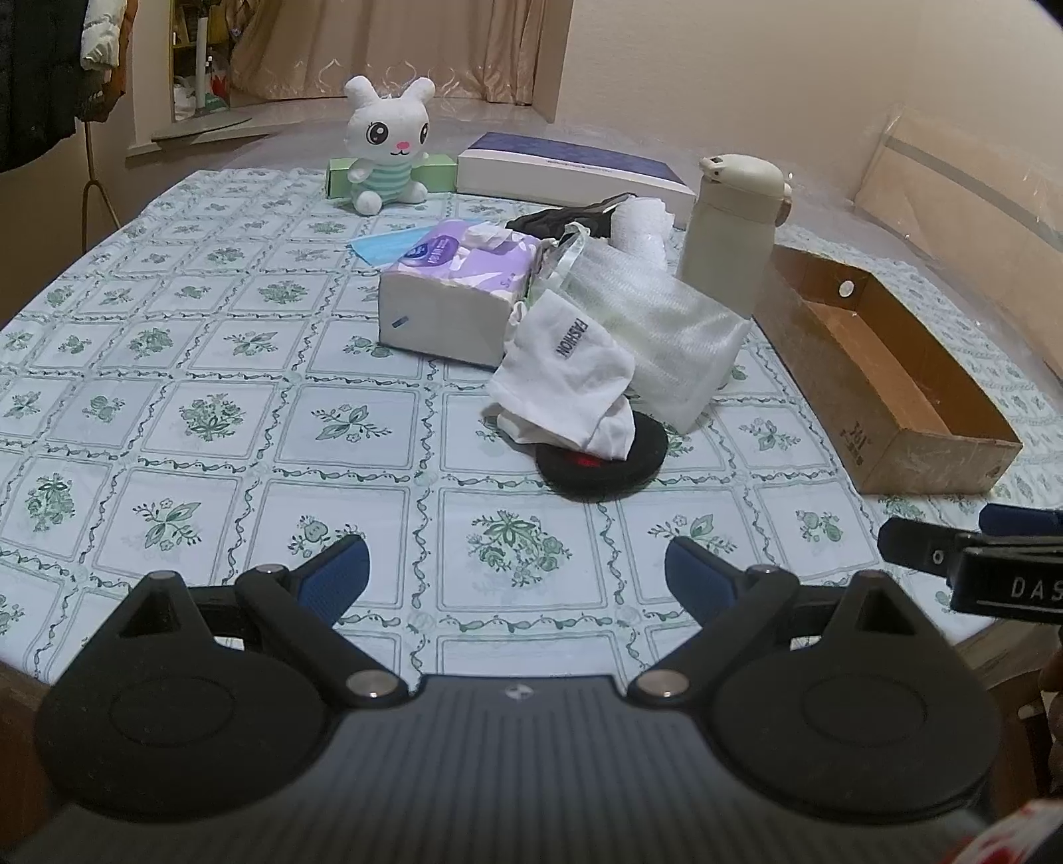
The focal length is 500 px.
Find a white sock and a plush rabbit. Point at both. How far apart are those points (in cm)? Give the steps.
White sock: pixel (563, 376), depth: about 30.3 cm
Plush rabbit: pixel (385, 130), depth: about 52.0 cm
Difference across the image: about 38.3 cm
Depth difference = 52.0 - 30.3 = 21.7 cm
Total distance = sqrt(difference across the image^2 + depth difference^2) = sqrt(38.3^2 + 21.7^2) = 44.0 cm
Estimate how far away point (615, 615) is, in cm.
23.0
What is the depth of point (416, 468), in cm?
28.4
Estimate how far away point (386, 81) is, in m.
1.740
